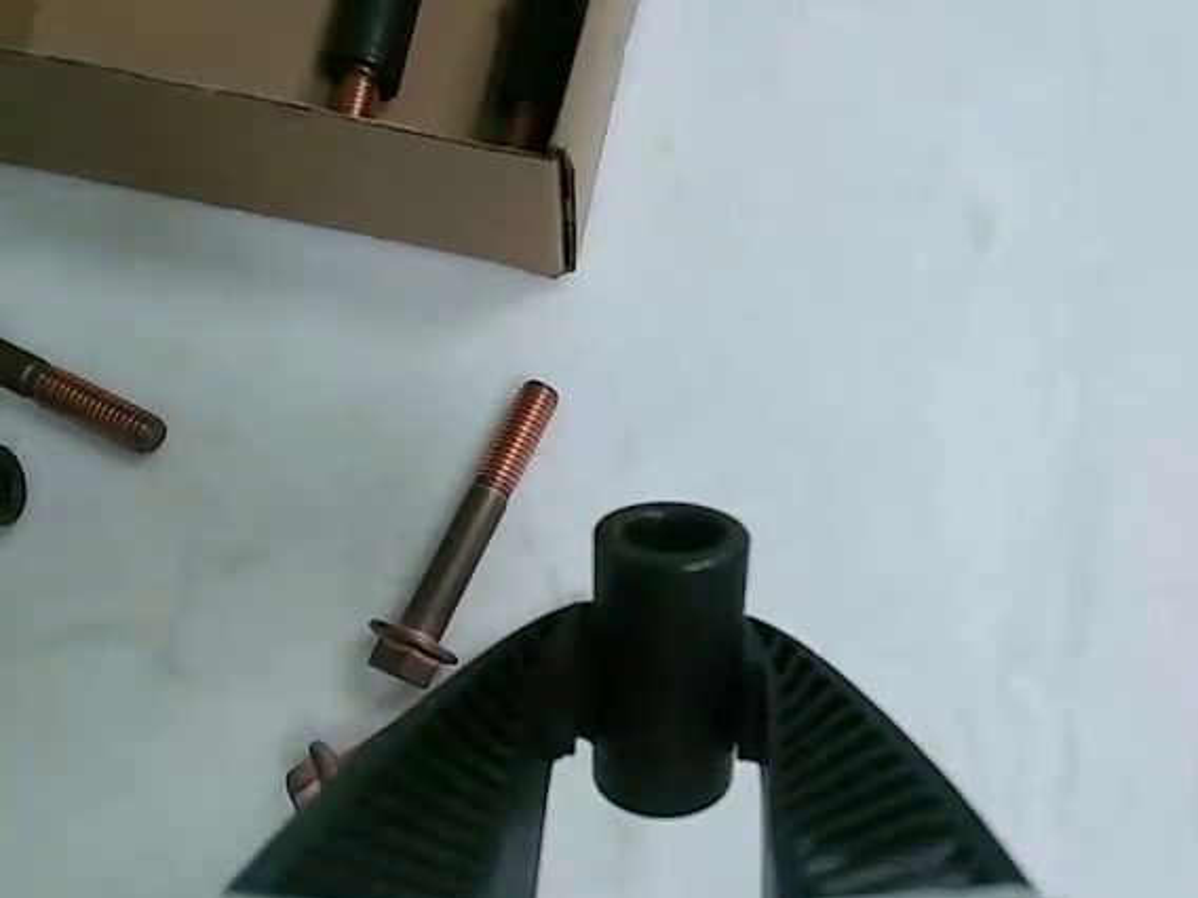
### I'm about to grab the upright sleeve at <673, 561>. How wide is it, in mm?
21

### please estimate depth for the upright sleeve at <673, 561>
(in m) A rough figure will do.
0.12

